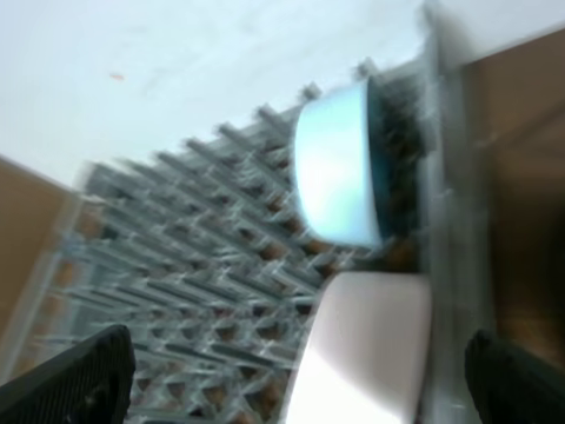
**Question:** Who's closer to the camera, the spot at (334, 163) or the spot at (0, 138)?
**Answer:** The spot at (334, 163).

**Question:** Judging from the image, how far is the spot at (107, 226) from the spot at (334, 163)?
**Answer:** Roughly 43.5 cm.

**Question:** Please give distance of the spot at (241, 243) from the spot at (5, 373).
**Answer:** Roughly 30.6 cm.

